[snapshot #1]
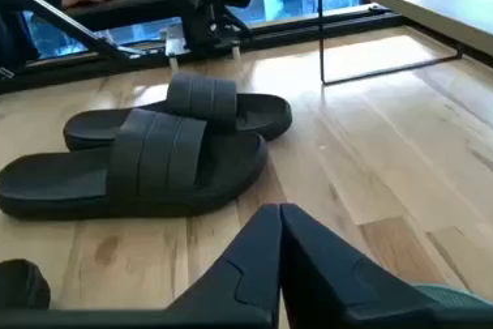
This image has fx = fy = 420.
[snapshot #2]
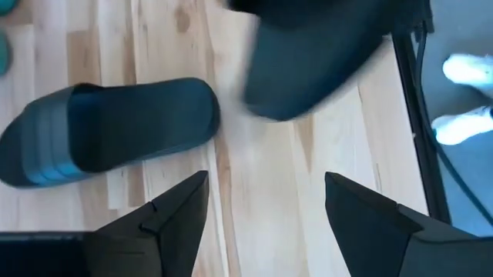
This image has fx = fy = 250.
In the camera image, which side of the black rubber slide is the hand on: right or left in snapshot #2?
right

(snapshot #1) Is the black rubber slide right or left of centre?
left

